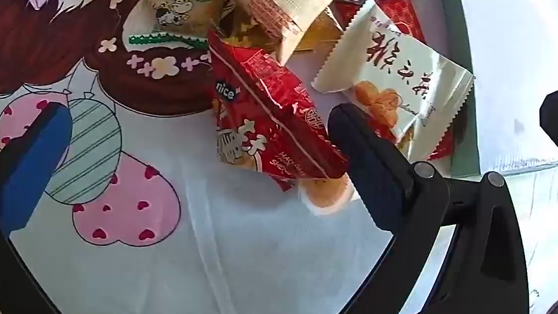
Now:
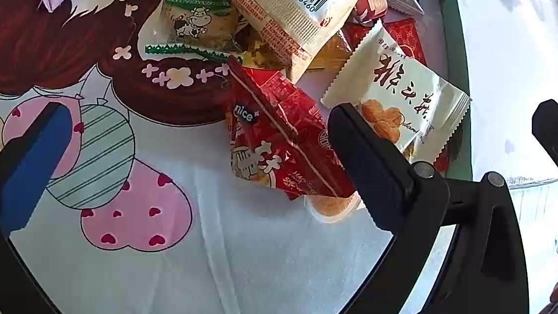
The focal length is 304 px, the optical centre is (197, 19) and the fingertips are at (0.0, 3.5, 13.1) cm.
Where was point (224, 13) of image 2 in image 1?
out of view
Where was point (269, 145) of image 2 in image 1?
[252, 124]
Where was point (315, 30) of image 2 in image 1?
[305, 0]
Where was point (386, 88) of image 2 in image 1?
[381, 68]
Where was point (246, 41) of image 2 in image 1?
[232, 27]
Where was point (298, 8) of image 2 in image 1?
out of view
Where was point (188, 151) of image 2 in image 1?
[174, 141]
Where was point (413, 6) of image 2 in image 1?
out of view
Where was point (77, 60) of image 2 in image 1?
[64, 55]
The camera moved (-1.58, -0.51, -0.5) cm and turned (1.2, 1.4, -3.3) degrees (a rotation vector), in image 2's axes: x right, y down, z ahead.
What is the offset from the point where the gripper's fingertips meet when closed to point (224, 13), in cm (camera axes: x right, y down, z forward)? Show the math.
Match in image 1: out of view, so can't triangulate
Depth by eye ~ 19.7 cm
Right of the camera = (x - centre x) * depth / focal length = (224 - 197) * 19.7 / 304 = 1.7 cm
Down from the camera = (y - centre y) * depth / focal length = (13 - 19) * 19.7 / 304 = -0.4 cm
From the fingertips = (right, down, depth) - fingertips = (1.7, -0.4, 19.7) - (0.0, 3.5, 13.1) = (1.7, -3.9, 6.6) cm
Between the fingers? no
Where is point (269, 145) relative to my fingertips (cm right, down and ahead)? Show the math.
Match in image 1: (252, 124)
Lens distortion: too large to triangulate
Depth by eye ~ 12.0 cm
Right of the camera ~ 3.1 cm
Down from the camera ~ 5.4 cm
From the fingertips = (right, down, depth) - fingertips = (3.1, 5.4, 12.0) - (0.0, 3.5, 13.1) = (3.1, 1.9, -1.1) cm
Between the fingers? maybe
